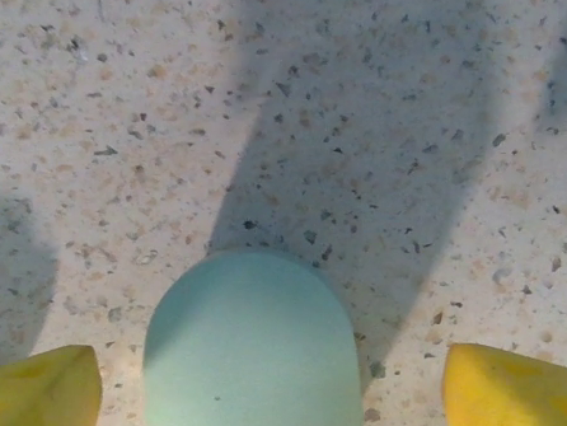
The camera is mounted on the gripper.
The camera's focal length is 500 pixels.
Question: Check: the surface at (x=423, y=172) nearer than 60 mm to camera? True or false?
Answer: false

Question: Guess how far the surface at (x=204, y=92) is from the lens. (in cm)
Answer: 11.5

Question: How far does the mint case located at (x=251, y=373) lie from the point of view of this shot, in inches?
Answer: 3.9

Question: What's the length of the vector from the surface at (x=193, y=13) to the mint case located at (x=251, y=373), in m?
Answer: 0.081

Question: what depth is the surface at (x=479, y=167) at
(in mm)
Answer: 114

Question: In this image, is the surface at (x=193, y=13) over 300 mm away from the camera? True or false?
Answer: false

